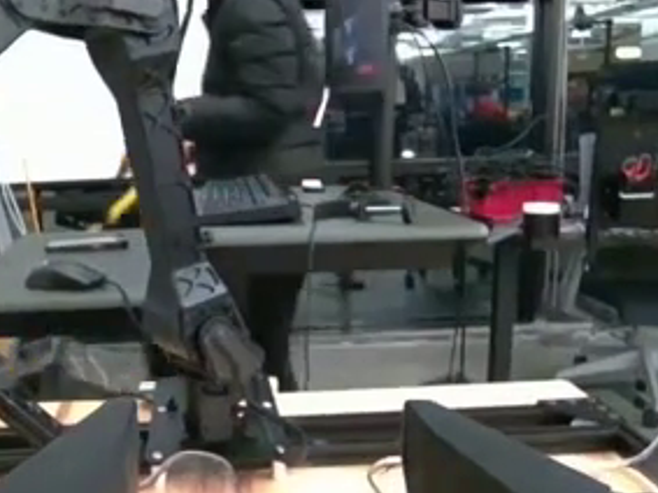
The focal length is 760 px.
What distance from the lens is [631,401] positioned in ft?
10.44

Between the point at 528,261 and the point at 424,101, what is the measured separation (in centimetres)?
83.4

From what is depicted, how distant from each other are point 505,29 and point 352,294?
142.1 cm

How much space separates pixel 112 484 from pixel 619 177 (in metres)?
2.38

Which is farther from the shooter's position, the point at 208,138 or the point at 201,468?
the point at 208,138

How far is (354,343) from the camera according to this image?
359.2 centimetres

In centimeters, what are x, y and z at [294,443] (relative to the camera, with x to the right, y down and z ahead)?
(-3.4, 18.2, 69.0)

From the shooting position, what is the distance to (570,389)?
0.86 meters

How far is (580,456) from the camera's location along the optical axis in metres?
0.71

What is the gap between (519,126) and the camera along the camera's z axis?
3685mm

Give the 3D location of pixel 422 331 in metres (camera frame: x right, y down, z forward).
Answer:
(0.430, 0.412, 3.711)

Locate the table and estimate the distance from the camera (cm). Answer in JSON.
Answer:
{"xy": [254, 249], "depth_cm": 106.3}

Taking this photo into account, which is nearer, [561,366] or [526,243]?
[526,243]

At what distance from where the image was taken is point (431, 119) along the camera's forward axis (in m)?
3.49

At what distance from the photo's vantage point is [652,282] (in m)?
3.13

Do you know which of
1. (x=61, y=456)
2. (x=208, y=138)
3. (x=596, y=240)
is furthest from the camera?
(x=596, y=240)

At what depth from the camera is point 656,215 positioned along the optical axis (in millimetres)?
2354

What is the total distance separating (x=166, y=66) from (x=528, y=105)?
333.7 cm
